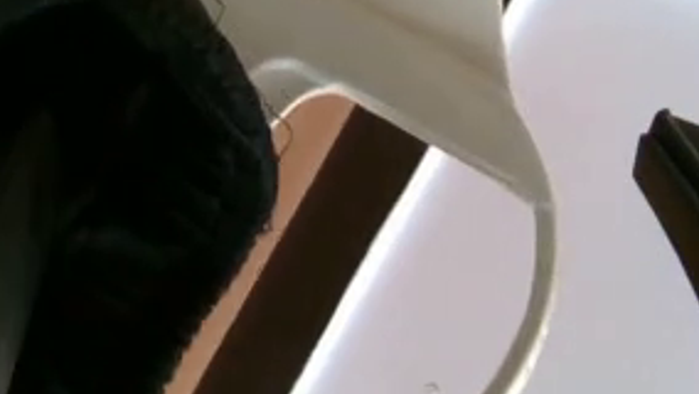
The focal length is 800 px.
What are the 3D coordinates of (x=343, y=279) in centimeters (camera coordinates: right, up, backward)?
(-0.7, -7.9, -78.0)

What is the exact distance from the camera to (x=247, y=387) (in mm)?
795

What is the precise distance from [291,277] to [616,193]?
1.039ft

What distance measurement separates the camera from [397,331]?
73.7 centimetres

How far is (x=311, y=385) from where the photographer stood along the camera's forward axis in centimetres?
76.5

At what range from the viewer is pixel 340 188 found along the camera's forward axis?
0.814m

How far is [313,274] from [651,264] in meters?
0.310

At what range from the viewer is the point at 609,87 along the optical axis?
28.01 inches

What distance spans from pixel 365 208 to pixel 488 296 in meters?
0.154

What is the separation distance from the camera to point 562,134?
0.718 meters

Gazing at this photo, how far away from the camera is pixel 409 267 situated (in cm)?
75.1

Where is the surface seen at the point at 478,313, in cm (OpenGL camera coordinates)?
(10.9, -10.0, -70.5)

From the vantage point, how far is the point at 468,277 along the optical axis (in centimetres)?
72.0

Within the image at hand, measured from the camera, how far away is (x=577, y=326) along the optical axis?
0.660m

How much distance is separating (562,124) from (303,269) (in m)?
0.281

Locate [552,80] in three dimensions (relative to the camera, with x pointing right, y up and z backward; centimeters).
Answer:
(18.2, 10.5, -74.2)
